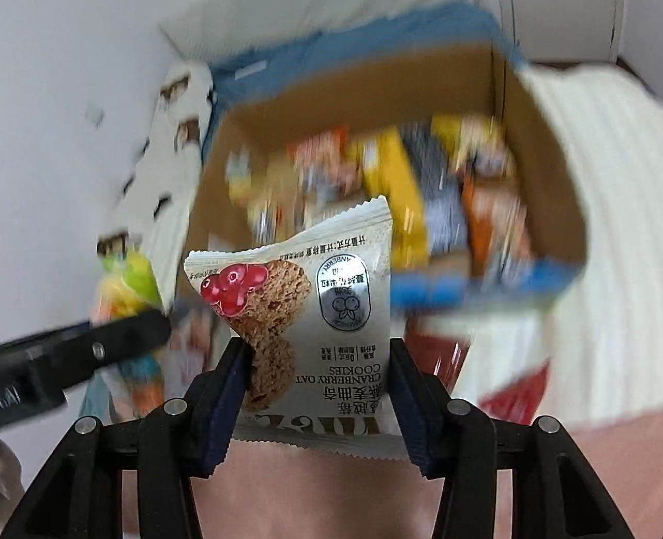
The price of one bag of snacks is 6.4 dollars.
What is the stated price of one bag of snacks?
6.4 dollars.
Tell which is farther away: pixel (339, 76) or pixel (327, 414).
Pixel (339, 76)
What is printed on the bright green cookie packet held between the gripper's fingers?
The held packet is off-white, not green.
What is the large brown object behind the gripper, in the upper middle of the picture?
An open cardboard box.
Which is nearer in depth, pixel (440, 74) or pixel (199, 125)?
Pixel (440, 74)
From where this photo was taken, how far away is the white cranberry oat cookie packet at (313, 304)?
9.8 centimeters
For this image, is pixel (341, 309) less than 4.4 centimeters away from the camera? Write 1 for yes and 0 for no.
0
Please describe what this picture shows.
A black two-fingered gripper holds a packet of cranberry cookies in front of an open cardboard box of assorted packaged snacks, with further packets lying nearby.
